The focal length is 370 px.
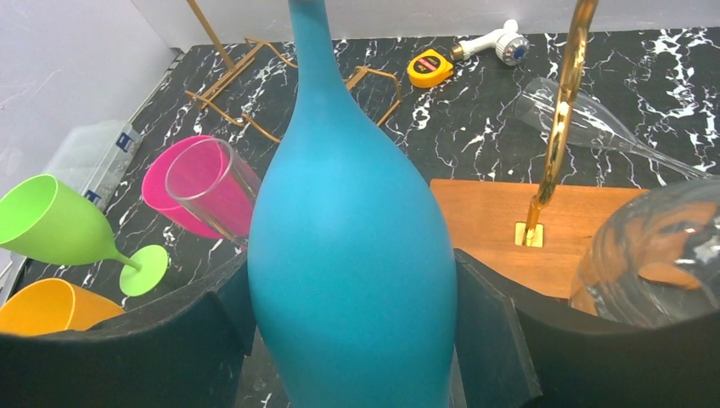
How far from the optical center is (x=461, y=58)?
1.773 ft

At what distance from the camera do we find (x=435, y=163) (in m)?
0.46

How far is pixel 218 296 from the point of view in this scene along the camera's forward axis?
9.7 cm

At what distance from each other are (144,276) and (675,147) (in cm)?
65.5

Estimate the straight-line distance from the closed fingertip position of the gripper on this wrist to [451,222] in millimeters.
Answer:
262

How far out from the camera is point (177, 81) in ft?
2.44

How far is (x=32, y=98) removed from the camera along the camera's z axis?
0.64 metres

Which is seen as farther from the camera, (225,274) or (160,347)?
(225,274)

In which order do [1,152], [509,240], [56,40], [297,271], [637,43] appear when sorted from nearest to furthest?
[297,271] → [509,240] → [637,43] → [1,152] → [56,40]

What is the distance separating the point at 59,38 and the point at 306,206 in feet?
2.77

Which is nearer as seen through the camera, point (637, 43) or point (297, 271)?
point (297, 271)

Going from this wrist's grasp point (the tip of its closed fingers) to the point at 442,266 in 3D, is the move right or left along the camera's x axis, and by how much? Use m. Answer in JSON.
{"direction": "right", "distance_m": 0.026}

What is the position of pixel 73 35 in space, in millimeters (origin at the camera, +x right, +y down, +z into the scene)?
(-540, -324, 685)

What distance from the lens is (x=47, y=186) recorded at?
15.32 inches

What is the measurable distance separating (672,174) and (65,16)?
96.6 centimetres

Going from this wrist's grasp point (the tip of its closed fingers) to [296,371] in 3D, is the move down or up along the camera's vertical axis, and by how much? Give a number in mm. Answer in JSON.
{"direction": "down", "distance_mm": 28}

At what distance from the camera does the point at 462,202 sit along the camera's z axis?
1.311 feet

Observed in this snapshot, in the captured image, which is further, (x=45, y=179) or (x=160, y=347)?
(x=45, y=179)

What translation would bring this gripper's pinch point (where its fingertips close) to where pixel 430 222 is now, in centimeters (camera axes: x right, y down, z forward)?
(2.2, -1.5, -4.5)

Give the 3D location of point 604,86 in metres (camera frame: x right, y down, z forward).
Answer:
(0.306, -0.153, 0.458)

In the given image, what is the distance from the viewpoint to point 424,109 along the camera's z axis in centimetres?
51.8

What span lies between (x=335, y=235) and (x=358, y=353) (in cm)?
3.2

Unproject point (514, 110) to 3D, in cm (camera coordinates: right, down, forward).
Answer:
(20.0, -12.7, 47.5)

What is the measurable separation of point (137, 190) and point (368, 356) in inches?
24.44

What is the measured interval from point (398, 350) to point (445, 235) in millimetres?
37

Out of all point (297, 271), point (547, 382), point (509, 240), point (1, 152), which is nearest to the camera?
point (547, 382)

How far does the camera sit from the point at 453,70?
545mm
